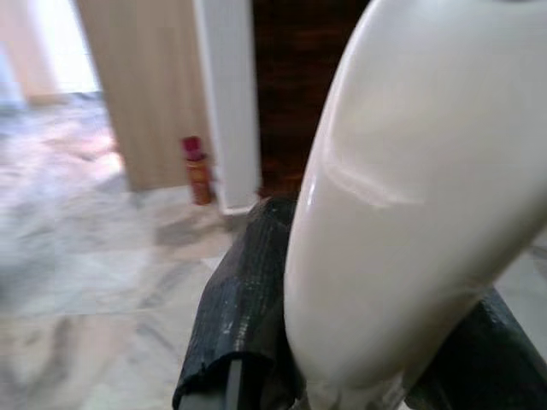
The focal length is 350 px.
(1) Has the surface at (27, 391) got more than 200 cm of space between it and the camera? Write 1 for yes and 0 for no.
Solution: 0
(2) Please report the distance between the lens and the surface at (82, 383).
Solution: 84.0 cm
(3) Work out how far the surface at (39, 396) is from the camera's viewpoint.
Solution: 82.2 cm
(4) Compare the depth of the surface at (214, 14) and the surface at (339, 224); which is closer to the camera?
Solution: the surface at (339, 224)
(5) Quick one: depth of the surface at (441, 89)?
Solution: 5.1 cm
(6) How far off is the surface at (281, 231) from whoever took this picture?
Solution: 6.3 cm
